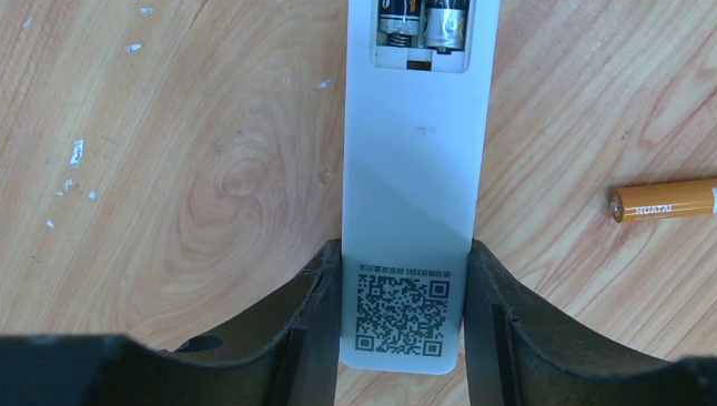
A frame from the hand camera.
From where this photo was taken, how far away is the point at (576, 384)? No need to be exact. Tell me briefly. Roughly 45 millimeters.
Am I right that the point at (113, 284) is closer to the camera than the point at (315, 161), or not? No.
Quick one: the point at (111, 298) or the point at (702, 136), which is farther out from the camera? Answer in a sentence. The point at (111, 298) is the more distant one.
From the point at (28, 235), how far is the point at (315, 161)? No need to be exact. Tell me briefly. Estimated: 97 millimeters.
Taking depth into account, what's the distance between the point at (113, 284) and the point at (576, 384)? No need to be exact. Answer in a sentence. They're about 159 millimeters apart.
